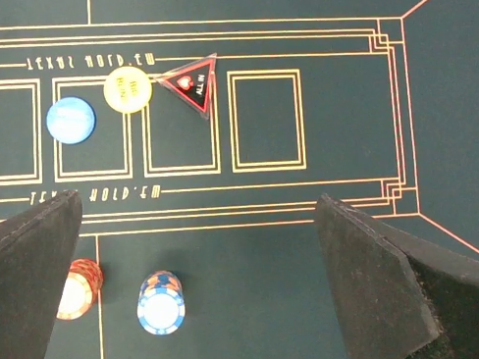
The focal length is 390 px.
Q: If the round blue button disc @ (71, 119) and the black-and-red all-in triangle are sorted by x with reverse=True, which ends up last, the black-and-red all-in triangle or the round blue button disc @ (71, 119)?
A: the round blue button disc
Q: If the camera were rotated 180 degrees about its viewing axis, would the round blue button disc @ (71, 119) appear to the left of the gripper?
A: no
